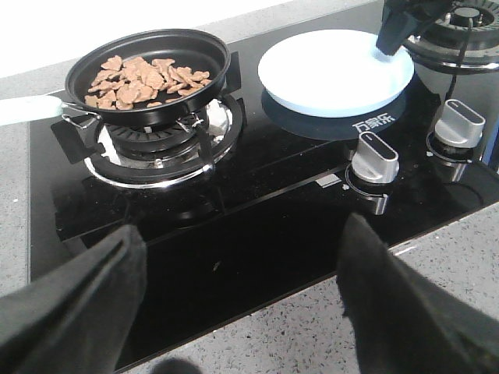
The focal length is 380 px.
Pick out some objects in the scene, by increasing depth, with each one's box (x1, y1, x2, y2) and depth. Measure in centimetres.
1. black gas stove: [30, 2, 499, 368], 35.3 cm
2. brown food piece: [116, 100, 133, 110], 37.3 cm
3. brown food piece: [116, 84, 140, 104], 37.5 cm
4. brown food piece: [133, 85, 157, 103], 37.6 cm
5. brown food piece: [167, 83, 188, 94], 38.2 cm
6. brown food piece: [84, 95, 98, 108], 38.3 cm
7. brown food piece: [143, 70, 165, 90], 38.8 cm
8. brown food piece: [168, 66, 185, 83], 39.3 cm
9. brown food piece: [91, 70, 117, 86], 41.4 cm
10. brown food piece: [101, 55, 122, 71], 43.1 cm
11. black frying pan: [65, 29, 230, 127], 43.5 cm
12. brown food piece: [122, 56, 146, 68], 44.0 cm

